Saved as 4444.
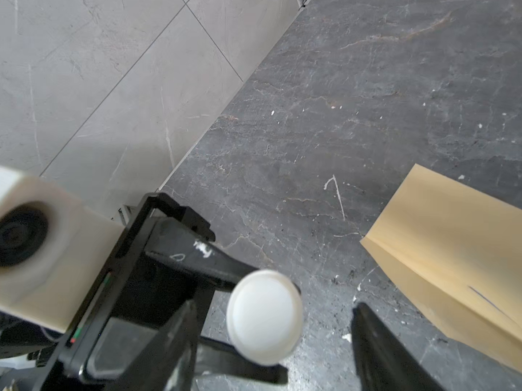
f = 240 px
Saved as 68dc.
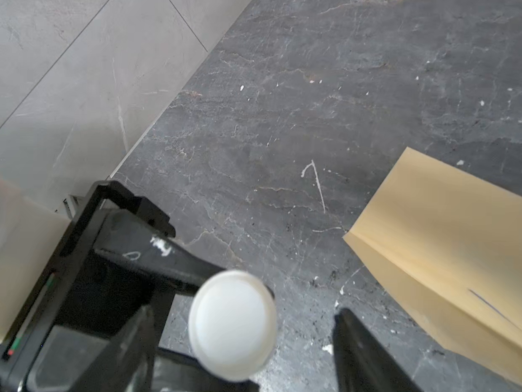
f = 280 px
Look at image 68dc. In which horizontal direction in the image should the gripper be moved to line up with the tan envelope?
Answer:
right
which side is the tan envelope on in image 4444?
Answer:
right
